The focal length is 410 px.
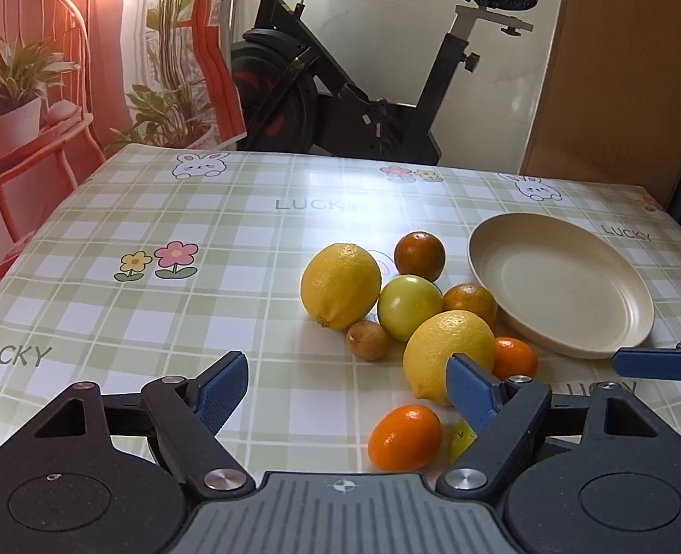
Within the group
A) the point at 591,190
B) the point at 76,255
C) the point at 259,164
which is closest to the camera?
the point at 76,255

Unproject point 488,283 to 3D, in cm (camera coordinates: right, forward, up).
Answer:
(12.9, 34.1, -0.7)

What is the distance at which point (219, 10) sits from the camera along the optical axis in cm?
99.1

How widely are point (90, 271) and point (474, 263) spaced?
34.5 centimetres

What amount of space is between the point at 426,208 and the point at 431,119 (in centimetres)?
70.9

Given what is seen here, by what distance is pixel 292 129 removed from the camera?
4.036 feet

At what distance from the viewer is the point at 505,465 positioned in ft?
0.21

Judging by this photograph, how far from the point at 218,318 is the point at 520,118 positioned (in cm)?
128.9

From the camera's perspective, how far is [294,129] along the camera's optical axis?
4.029 ft

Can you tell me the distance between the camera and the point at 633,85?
0.51 m

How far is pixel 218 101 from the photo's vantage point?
111.7cm

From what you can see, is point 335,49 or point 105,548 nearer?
point 105,548

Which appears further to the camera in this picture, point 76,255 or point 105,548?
point 76,255

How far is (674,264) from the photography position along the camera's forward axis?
15.71 inches

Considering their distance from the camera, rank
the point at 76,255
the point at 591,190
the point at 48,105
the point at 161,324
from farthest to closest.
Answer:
the point at 48,105 → the point at 591,190 → the point at 76,255 → the point at 161,324

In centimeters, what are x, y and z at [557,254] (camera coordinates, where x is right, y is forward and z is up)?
(23.0, 38.9, 2.2)

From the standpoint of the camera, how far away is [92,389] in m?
0.09

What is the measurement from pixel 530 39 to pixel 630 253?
3.229 feet

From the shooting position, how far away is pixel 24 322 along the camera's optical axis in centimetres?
26.6

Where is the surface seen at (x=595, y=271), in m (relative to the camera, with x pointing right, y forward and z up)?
(0.266, 0.367, 0.004)

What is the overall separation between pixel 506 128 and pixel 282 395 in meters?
1.31

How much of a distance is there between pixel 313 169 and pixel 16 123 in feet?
2.06
